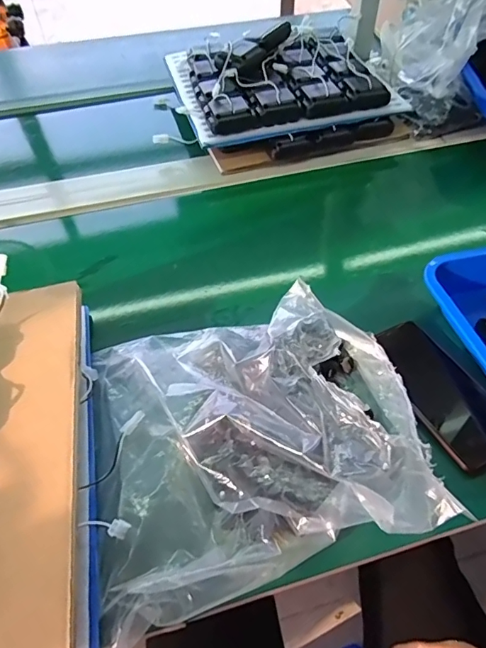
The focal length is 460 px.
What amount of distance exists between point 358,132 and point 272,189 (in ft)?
0.567

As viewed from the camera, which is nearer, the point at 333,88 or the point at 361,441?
the point at 361,441

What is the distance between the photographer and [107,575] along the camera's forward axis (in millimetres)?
353

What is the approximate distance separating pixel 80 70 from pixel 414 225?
815 millimetres

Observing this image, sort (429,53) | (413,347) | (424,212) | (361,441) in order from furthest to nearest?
(424,212) > (429,53) > (413,347) > (361,441)

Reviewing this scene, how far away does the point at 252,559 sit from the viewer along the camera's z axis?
348mm

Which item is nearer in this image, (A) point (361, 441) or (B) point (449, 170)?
(A) point (361, 441)

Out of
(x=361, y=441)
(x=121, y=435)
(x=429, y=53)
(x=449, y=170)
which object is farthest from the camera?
(x=449, y=170)

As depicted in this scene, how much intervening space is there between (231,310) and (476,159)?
58.6cm

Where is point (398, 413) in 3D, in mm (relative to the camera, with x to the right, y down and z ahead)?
(145, 84, 432)

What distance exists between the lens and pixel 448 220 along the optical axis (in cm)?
92.6

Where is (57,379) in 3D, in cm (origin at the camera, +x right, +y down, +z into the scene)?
(-16.6, 5.0, 41.5)

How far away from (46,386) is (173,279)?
0.579 m

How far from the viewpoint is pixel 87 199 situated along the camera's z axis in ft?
2.584

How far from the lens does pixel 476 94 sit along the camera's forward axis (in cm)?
74.2

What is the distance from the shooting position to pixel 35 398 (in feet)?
1.320

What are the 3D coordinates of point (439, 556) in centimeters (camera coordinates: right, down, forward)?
(24.3, 28.7, 57.3)

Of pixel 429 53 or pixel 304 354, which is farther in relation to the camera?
pixel 429 53

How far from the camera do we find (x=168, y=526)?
0.374 m

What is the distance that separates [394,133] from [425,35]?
0.472 feet

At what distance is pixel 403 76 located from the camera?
2.698 feet

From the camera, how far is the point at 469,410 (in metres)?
0.473

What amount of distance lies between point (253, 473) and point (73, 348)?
0.683 ft
